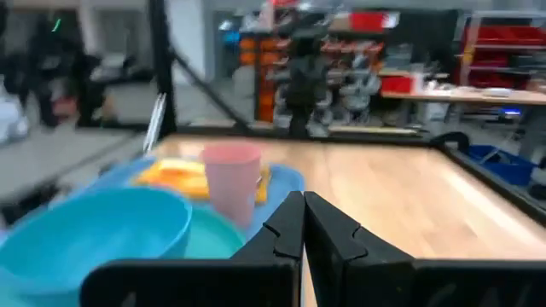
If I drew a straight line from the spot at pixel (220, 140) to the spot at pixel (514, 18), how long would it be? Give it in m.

approx. 4.82 meters

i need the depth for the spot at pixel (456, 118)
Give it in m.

approx. 3.74 meters

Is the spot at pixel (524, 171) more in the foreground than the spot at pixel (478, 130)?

yep

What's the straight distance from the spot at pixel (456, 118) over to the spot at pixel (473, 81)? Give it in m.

approx. 0.55 meters

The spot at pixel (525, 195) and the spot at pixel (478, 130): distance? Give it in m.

approx. 4.00 meters

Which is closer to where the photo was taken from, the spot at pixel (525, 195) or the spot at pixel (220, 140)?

the spot at pixel (525, 195)

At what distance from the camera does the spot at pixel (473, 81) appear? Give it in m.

approx. 3.72 meters

